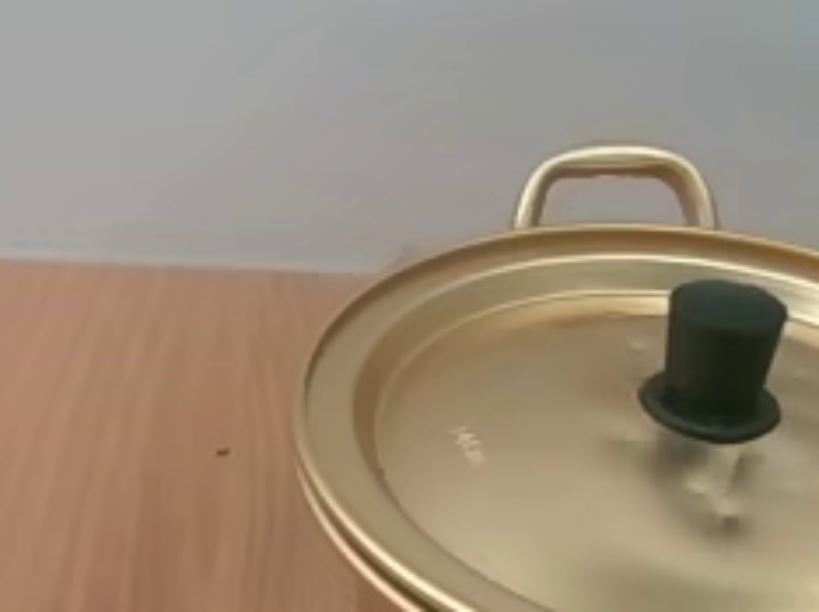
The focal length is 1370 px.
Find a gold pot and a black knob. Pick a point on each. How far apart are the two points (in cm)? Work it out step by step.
Gold pot: pixel (740, 596), depth ≈ 23.6 cm
Black knob: pixel (719, 358), depth ≈ 26.3 cm
Gap across the image ≈ 4.2 cm
Depth gap = 26.3 - 23.6 = 2.7 cm
Distance = sqrt(gap across the image^2 + depth gap^2) = sqrt(4.2^2 + 2.7^2) = 5.0 cm
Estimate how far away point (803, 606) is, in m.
0.234
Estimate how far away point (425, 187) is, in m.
0.478
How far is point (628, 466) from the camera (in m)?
0.265
